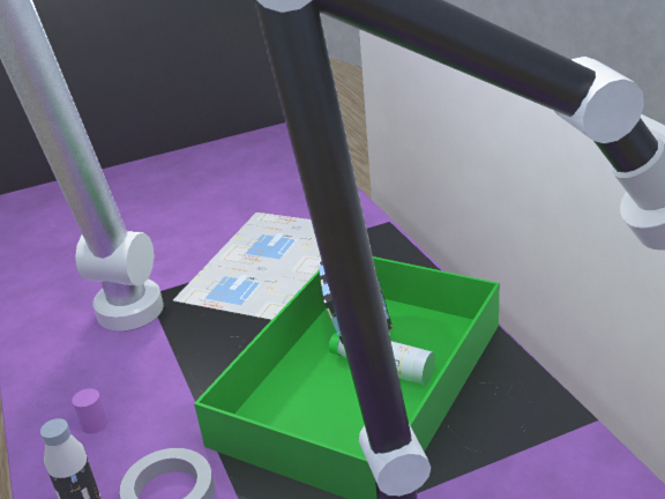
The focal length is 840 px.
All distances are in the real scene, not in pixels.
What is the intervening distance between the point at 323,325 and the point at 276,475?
0.979 feet

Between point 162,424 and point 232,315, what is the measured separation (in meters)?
0.246

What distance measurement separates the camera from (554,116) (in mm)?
1300

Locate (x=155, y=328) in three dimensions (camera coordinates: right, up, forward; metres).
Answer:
(-0.276, -0.123, 1.293)

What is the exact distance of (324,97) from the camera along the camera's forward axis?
1.972 ft

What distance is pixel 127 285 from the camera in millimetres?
1276

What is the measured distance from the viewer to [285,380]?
3.792 feet

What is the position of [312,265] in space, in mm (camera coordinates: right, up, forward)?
(-34, -26, 1406)

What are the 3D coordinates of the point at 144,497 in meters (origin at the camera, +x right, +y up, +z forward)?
(-0.228, -0.300, 1.000)

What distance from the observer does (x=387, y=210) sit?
6.788 feet

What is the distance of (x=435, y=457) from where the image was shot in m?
1.014

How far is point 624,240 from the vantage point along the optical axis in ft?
4.016

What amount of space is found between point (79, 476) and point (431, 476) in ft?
1.342

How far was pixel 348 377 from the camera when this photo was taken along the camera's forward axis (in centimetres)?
115.1

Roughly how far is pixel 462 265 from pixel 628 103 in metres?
1.071

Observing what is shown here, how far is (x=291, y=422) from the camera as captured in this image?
108.4 centimetres

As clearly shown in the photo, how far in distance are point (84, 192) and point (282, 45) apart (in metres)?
0.663
